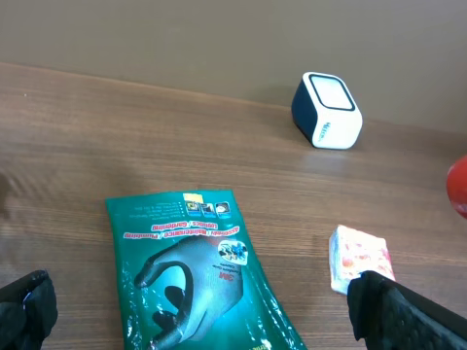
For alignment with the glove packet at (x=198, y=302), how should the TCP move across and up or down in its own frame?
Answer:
0.7 cm left, 12.4 cm down
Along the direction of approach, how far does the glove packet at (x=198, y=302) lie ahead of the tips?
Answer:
10.6 cm
